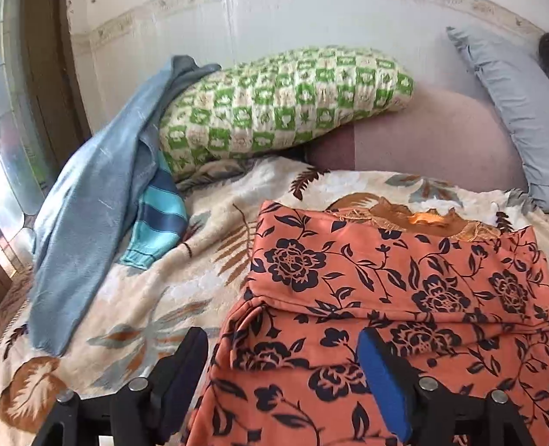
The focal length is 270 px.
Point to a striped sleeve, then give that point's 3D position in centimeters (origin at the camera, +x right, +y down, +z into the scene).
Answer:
[156, 228], at (-18.5, 0.5, 39.2)

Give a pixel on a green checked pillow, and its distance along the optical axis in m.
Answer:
(282, 98), 0.437 m

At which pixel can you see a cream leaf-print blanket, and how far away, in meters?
(143, 311), 0.268 meters

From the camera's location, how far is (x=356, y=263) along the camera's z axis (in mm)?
294

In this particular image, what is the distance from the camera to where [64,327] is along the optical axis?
244 mm

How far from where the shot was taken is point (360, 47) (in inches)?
25.23

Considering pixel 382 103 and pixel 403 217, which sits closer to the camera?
pixel 403 217

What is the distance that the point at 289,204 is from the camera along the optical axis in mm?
424

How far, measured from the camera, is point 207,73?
21.47 inches

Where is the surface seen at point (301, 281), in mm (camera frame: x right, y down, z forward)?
(29, 61, 272)

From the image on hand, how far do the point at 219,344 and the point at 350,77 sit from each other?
0.46m

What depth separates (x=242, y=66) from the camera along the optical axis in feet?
1.73

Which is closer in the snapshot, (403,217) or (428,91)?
(403,217)

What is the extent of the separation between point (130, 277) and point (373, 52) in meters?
0.66

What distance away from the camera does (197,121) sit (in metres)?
0.44

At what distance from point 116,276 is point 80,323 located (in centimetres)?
8.8

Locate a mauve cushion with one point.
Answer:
[425, 142]

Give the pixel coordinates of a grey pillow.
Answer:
[538, 133]

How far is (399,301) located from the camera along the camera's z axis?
243mm

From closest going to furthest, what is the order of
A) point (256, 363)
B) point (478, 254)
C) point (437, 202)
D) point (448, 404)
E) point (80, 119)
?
point (448, 404)
point (256, 363)
point (478, 254)
point (437, 202)
point (80, 119)

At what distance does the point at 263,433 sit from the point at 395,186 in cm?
45.0

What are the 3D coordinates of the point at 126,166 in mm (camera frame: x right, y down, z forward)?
(-246, -102, 391)

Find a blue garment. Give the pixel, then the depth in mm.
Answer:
(87, 207), 367 mm
